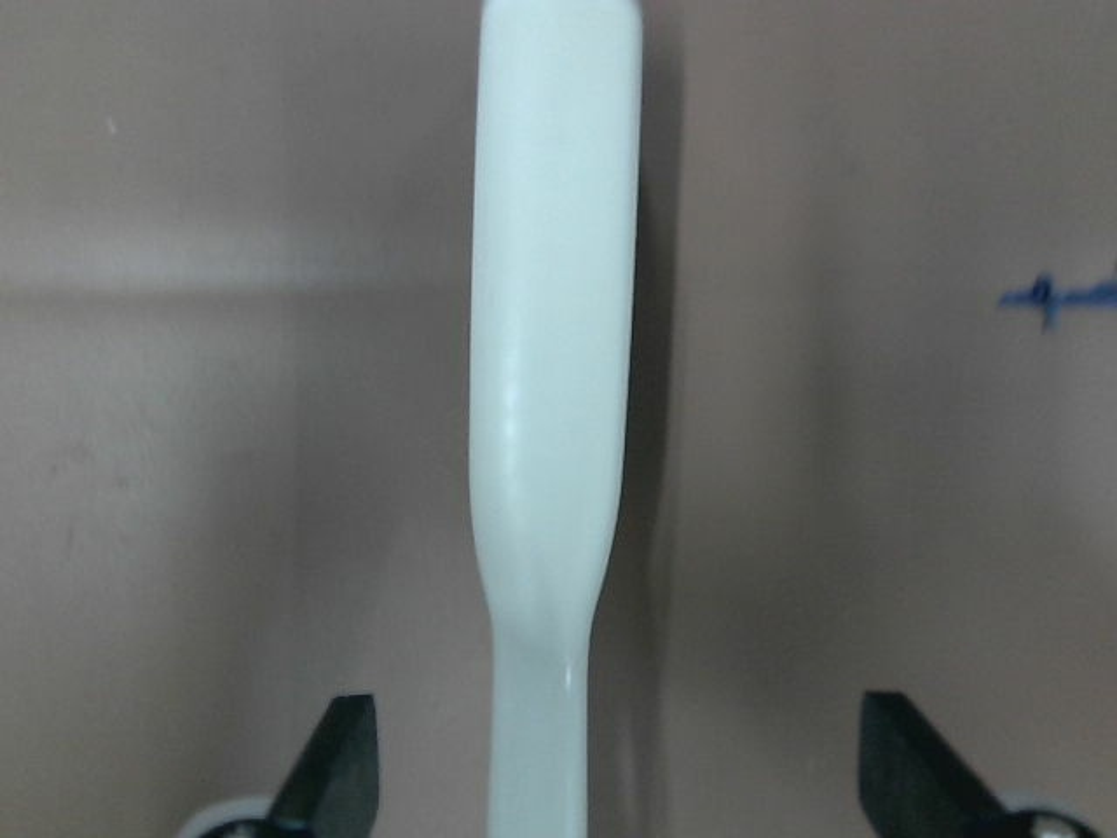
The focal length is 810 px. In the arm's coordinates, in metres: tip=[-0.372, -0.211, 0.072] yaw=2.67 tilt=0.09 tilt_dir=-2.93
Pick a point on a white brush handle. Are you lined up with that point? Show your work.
White brush handle: pixel (548, 351)
Going straight down, the gripper lands at: (588, 596)
Offset right in the image ≈ -0.012 m
Offset up in the image ≈ 0.072 m
Image right, in the arm's axes = (cos(yaw), sin(yaw)) = (cos(2.67), sin(2.67)) = (-0.891, 0.454)
Image up, in the arm's axes = (-sin(yaw), cos(yaw)) = (-0.454, -0.891)
Move = offset right × image right + offset up × image up = -0.012 × (-0.891, 0.454) + 0.072 × (-0.454, -0.891) = (-0.022, -0.070) m
Goal = tip + move = (-0.372, -0.211) + (-0.022, -0.070) = (-0.394, -0.281) m
Distance to move = √((-0.022)² + (-0.070)²) = 0.073 m
Lined up (within 0.02 m)? 0.073 ≥ 0.02, so no
